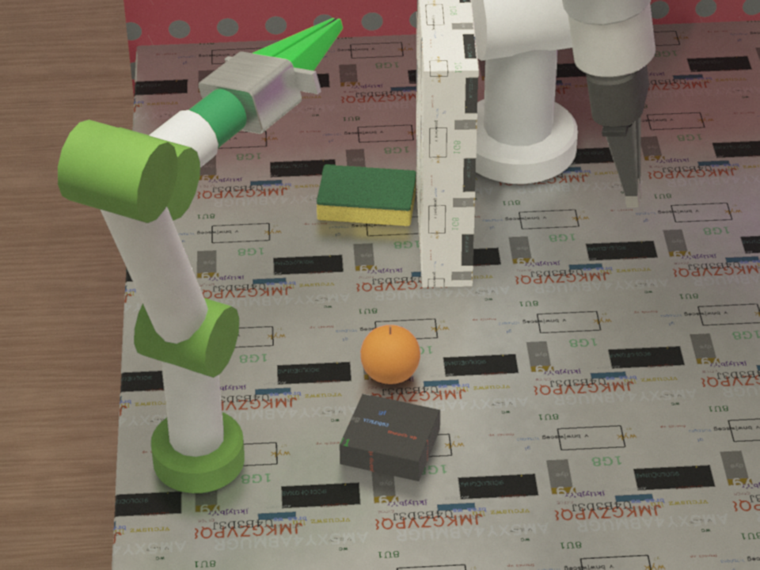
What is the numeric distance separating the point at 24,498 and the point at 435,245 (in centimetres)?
122.0

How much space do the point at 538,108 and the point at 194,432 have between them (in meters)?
0.606

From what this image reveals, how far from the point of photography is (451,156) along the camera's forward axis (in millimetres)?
2115

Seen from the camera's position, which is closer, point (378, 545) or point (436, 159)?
point (378, 545)

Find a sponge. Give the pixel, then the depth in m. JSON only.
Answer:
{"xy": [366, 195], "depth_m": 2.306}

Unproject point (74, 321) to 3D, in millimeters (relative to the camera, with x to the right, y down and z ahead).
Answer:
(-512, 60, 3493)

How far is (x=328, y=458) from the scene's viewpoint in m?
2.039

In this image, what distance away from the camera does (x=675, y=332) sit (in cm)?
217.3

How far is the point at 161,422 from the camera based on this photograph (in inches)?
80.02

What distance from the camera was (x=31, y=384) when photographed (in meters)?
3.377

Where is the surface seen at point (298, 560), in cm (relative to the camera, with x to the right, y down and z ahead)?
(-7.6, 25.6, 194.0)

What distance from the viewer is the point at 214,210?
233.1cm

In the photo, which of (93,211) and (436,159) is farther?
(93,211)

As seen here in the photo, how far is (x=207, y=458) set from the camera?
199.1cm

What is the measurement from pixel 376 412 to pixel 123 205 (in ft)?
1.517

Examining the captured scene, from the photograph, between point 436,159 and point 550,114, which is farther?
point 550,114

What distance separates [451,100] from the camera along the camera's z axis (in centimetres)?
206.9

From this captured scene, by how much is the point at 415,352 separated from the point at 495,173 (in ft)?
1.119
